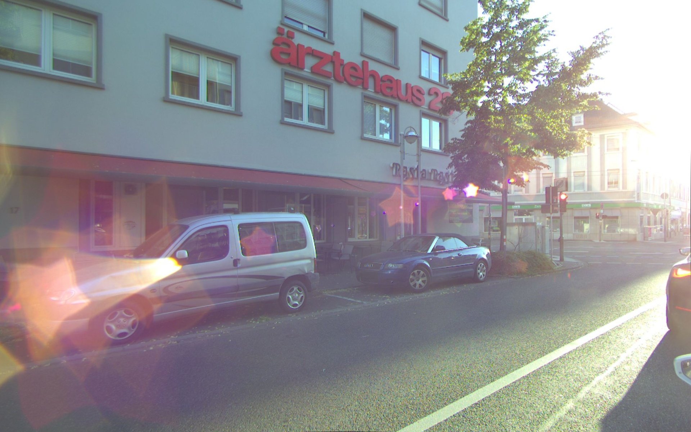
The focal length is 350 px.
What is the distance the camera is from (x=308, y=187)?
31.6ft

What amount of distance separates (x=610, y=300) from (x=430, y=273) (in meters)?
3.57

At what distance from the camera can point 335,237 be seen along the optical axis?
1262 cm

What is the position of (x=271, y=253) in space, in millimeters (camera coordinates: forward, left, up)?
(6092, 1325, -585)

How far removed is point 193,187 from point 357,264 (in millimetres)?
4902

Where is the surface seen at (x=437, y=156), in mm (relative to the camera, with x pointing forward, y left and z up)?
(16337, -4111, 2752)

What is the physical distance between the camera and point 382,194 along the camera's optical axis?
1142 cm

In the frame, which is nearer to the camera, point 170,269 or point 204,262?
point 170,269

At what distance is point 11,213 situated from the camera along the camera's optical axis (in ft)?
24.3

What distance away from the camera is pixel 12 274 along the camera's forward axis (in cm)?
704

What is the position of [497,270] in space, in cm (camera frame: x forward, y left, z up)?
(1134, -477, -158)

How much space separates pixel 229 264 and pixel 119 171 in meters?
3.31

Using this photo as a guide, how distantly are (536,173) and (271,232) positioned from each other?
1589 inches

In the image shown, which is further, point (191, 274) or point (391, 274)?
point (391, 274)

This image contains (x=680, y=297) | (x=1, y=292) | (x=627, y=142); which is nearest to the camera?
(x=680, y=297)

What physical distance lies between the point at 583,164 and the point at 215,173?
40377 millimetres

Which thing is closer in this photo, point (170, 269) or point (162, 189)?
point (170, 269)

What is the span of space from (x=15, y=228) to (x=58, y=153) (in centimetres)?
174

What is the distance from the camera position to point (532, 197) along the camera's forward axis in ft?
130

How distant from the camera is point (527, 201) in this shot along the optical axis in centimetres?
3936

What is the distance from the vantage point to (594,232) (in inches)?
1453

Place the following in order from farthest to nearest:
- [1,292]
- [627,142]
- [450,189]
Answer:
[627,142] > [450,189] > [1,292]

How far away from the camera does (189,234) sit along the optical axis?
5338 mm
